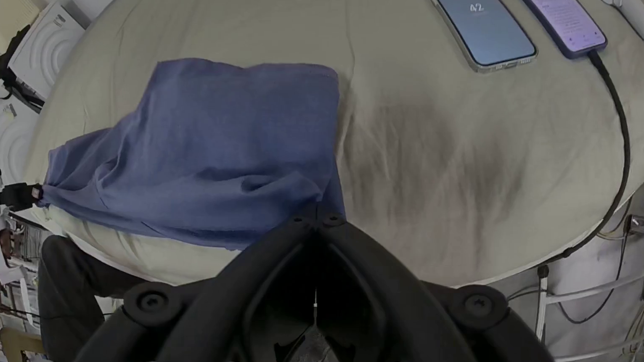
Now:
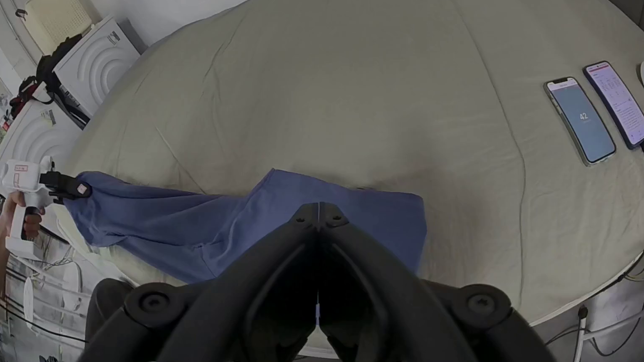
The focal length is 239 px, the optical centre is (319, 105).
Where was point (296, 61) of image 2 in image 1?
[177, 2]
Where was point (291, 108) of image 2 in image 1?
[158, 45]
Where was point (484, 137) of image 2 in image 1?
[310, 39]
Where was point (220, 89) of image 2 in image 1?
[122, 43]
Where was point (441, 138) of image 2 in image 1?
[262, 46]
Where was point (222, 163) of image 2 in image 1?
[108, 106]
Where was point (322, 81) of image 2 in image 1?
[186, 15]
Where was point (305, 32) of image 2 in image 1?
out of view
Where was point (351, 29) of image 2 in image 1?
out of view
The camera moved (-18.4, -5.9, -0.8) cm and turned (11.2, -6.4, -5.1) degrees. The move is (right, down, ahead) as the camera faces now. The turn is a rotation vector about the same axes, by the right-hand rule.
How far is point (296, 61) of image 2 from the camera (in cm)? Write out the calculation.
Same point in image 1: (177, 2)
Lens distortion: too large to triangulate
Depth ≈ 49.1 cm
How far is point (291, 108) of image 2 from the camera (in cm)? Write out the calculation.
Same point in image 1: (158, 45)
Lens distortion: too large to triangulate
Depth ≈ 39.8 cm
